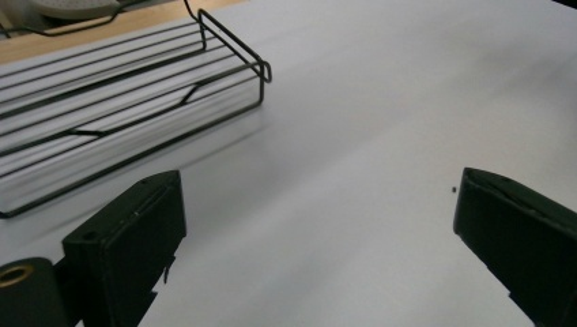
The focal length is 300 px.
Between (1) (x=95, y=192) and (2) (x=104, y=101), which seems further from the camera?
(2) (x=104, y=101)

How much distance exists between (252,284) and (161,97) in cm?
18.6

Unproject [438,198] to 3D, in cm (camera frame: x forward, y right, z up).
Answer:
(20.9, 10.8, -2.5)

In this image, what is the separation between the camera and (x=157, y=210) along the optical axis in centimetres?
7.5

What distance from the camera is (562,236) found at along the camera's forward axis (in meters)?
0.061

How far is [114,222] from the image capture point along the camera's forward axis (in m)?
0.063

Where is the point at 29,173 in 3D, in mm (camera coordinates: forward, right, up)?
(205, -182, -8)

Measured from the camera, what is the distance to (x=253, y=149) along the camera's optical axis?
231 millimetres

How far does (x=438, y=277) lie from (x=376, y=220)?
0.048 m

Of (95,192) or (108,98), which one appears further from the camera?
(108,98)

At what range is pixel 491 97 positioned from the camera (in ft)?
0.947

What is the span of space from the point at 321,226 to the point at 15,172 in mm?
217

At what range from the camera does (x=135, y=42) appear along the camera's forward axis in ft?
1.043

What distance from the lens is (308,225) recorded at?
0.191 metres

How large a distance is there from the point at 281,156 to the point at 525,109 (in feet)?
0.796

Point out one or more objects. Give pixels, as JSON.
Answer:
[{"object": "wire rack", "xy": [102, 123]}]

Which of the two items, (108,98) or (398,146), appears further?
(108,98)

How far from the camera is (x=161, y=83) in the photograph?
27.6 centimetres
